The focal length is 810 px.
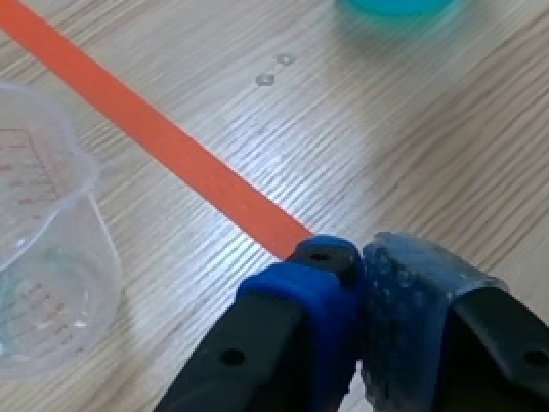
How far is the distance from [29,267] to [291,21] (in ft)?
0.76

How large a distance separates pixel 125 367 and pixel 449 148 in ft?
0.59

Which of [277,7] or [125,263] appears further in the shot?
[277,7]

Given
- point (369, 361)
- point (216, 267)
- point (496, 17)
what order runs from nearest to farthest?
1. point (369, 361)
2. point (216, 267)
3. point (496, 17)

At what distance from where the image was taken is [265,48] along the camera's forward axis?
0.43 m

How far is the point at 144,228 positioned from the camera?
14.39 inches

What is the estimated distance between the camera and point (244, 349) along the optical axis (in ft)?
0.26

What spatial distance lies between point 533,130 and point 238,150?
0.14 m

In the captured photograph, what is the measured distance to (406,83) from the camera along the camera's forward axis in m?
0.41

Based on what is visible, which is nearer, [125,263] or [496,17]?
[125,263]

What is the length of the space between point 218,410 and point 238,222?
0.30 metres

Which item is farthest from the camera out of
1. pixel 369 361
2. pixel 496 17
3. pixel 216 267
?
pixel 496 17

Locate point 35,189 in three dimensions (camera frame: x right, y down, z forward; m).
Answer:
(-0.099, -0.007, 0.336)

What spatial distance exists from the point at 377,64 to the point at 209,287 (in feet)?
0.50

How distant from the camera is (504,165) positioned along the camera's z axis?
373 millimetres

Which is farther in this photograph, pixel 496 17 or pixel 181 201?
pixel 496 17

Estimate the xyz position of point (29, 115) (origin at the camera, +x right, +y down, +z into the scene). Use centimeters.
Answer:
(-8.9, -3.3, 29.8)

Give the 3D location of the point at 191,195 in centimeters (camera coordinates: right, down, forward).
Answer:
(-3.8, -0.4, 37.5)

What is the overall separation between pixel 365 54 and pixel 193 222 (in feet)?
0.43

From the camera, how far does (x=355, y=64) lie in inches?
16.41

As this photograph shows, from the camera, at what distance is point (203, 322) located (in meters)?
0.34

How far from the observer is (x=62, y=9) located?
1.502ft

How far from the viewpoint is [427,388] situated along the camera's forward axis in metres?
0.09
